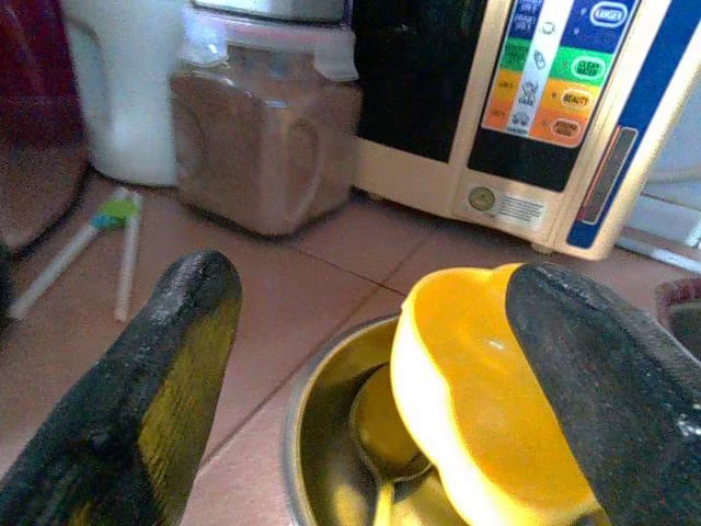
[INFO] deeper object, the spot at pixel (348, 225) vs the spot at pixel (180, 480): the spot at pixel (348, 225)
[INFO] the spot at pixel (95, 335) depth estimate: 23cm
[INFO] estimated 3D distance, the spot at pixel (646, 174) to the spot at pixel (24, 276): 40cm
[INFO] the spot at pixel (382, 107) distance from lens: 34cm
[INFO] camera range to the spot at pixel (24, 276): 25cm
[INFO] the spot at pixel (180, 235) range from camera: 31cm
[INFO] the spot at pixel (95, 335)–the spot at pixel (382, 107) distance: 25cm
